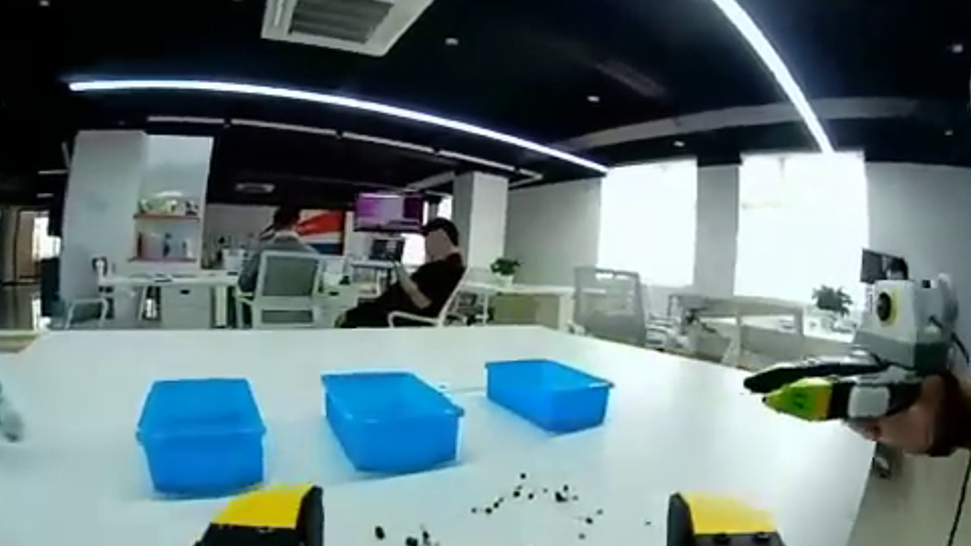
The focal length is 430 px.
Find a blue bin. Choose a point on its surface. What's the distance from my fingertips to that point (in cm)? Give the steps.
Where the fingertips would meet: pixel (474, 463), depth ≈ 12.4 cm
Blue bin: pixel (559, 395), depth ≈ 51.3 cm
Forward = object depth - fingertip depth = 51.3 - 12.4 = 38.9 cm
Right of the fingertips ≈ 9.8 cm
Down from the fingertips ≈ 6.9 cm
Total distance = √(forward² + right² + down²) = √(38.9² + 9.8² + 6.9²) = 40.7 cm
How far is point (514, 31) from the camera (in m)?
2.46
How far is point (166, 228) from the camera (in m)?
3.05
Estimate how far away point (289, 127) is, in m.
4.04
